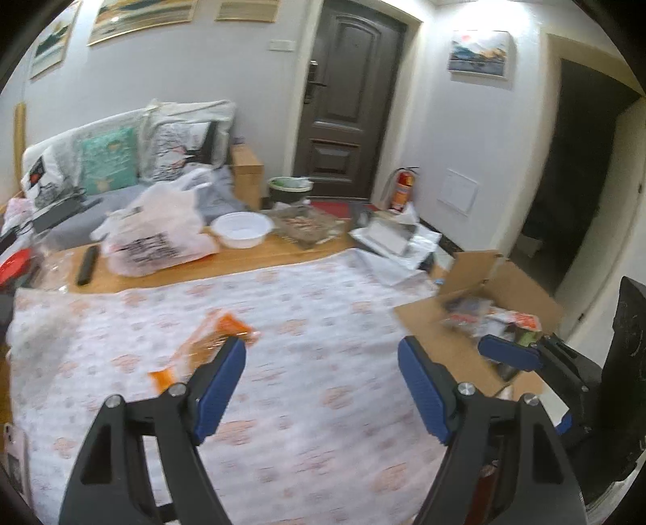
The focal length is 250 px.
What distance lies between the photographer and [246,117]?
1.39m

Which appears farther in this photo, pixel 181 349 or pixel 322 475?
pixel 181 349

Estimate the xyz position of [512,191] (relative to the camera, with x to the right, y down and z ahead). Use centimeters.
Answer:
(125.6, -54.1, 120.2)

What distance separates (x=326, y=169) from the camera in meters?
2.11

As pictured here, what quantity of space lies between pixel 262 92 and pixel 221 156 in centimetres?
54.8

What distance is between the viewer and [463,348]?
23.7 centimetres

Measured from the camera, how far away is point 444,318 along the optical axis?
0.27 metres

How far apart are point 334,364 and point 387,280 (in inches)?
9.64

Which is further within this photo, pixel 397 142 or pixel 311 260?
pixel 397 142

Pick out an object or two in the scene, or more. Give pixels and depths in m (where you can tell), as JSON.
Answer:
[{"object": "glass tray", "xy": [309, 224]}, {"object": "white plastic bag", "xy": [157, 238], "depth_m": 0.356}, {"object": "white bowl", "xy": [241, 229], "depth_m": 0.563}, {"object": "open cardboard box", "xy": [456, 347], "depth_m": 0.236}, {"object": "tissue box", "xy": [389, 236], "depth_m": 0.533}, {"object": "remote", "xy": [87, 265]}]

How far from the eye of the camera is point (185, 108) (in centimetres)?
111.4

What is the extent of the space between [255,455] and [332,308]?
0.28 m

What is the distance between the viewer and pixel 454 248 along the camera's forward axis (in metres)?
1.75

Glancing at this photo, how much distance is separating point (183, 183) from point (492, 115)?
191.3cm

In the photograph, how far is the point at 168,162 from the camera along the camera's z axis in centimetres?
115.1

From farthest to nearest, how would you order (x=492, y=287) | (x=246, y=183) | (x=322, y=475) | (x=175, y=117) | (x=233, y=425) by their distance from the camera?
(x=175, y=117), (x=246, y=183), (x=492, y=287), (x=233, y=425), (x=322, y=475)

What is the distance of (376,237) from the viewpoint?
1.795ft

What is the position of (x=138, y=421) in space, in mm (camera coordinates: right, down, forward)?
(-63, 51, 55)
